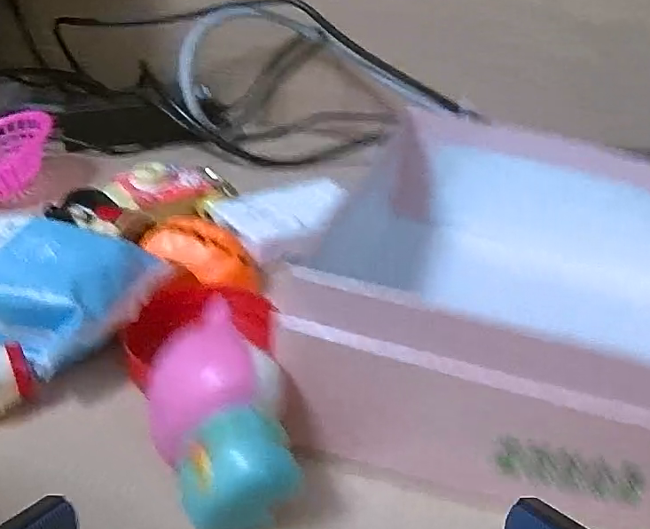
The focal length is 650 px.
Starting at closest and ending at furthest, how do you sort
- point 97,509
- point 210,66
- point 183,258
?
point 97,509, point 183,258, point 210,66

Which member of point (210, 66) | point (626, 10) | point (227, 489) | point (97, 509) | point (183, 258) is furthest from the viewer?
point (210, 66)

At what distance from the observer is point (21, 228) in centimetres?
25.2

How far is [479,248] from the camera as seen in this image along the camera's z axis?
35.6 cm

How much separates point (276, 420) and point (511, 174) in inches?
8.61

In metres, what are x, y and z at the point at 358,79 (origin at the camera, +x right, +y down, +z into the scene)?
(0.026, -0.138, 0.481)

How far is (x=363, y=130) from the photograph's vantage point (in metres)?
0.492

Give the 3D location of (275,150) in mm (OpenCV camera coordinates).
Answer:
(-35, -82, 471)

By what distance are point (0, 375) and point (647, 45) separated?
1.404 ft

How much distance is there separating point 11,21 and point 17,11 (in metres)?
0.012

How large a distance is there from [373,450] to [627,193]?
21.6cm

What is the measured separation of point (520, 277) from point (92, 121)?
1.031ft

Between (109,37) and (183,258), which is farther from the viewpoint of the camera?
(109,37)

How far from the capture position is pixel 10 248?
24.0cm

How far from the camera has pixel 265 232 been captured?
324 mm

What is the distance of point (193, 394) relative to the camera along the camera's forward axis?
18.1 cm

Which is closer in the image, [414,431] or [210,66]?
[414,431]

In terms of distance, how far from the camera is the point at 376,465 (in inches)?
8.50

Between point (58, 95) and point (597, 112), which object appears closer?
point (597, 112)

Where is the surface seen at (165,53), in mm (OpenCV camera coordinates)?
(-128, -175, 514)

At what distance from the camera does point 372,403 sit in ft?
0.645

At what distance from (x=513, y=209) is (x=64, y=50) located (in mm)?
406

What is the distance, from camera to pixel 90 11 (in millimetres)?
516
